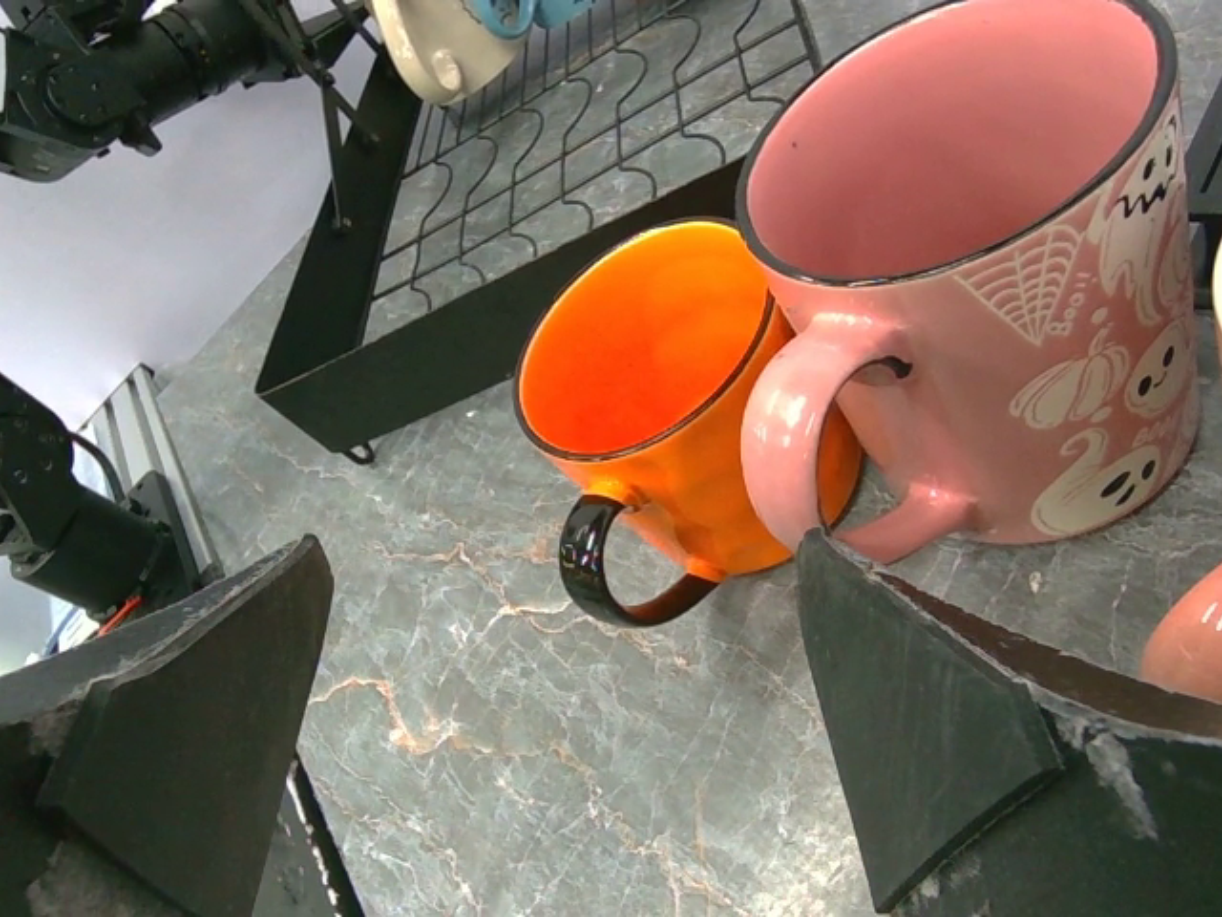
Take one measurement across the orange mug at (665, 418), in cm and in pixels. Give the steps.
Actual size ≈ 11.3 cm
Edges: (618, 246), (712, 584)
Apparent size = √((712 − 618)² + (584 − 246)²) = 351 px
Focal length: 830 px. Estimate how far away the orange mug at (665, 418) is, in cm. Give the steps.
Depth = focal length × actual size ÷ apparent size = 830 × 11.3 ÷ 351 = 26.7 cm
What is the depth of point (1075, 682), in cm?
8.1
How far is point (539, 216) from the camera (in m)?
0.453
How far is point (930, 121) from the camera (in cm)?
20.6
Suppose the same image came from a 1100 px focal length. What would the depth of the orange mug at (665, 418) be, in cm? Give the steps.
Depth = focal length × actual size ÷ apparent size = 1100 × 11.3 ÷ 351 = 35.4 cm
